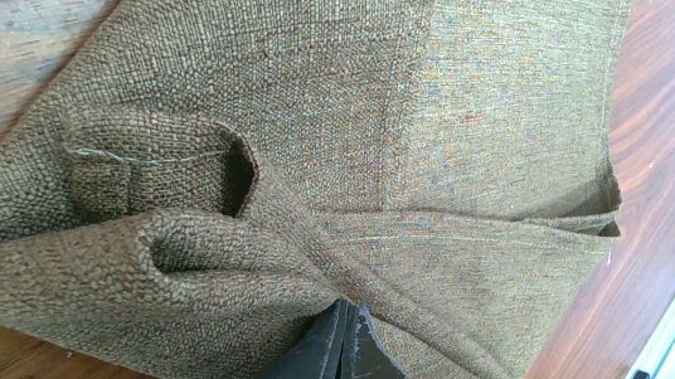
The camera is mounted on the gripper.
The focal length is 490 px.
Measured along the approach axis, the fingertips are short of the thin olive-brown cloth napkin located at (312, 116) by 3.2 cm.
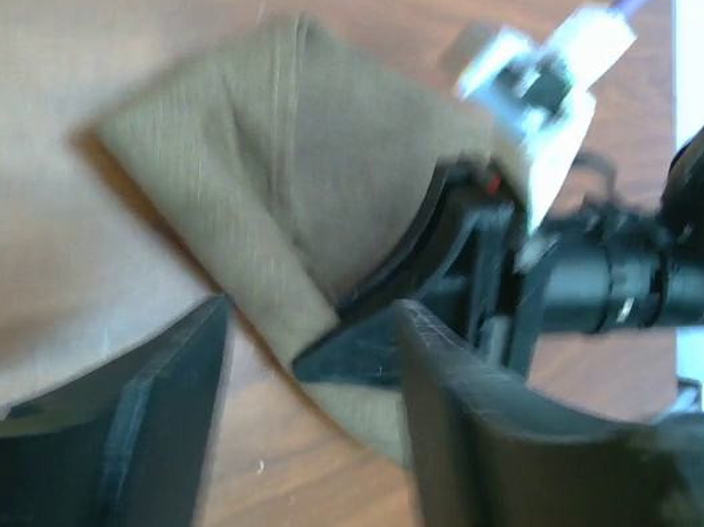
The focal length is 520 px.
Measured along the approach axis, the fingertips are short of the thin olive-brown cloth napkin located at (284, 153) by 11.8 cm.
